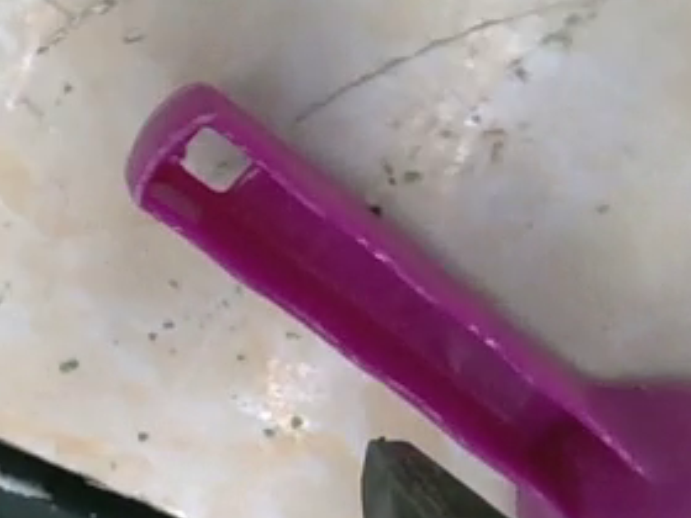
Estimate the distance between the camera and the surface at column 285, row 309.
about 8.3 inches
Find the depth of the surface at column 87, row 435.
about 9.1 inches
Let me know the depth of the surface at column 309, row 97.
about 8.2 inches
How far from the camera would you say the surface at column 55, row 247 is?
about 8.4 inches
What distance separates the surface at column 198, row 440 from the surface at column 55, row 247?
about 2.1 inches
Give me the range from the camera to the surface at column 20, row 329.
about 8.6 inches
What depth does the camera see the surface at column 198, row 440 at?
about 9.2 inches
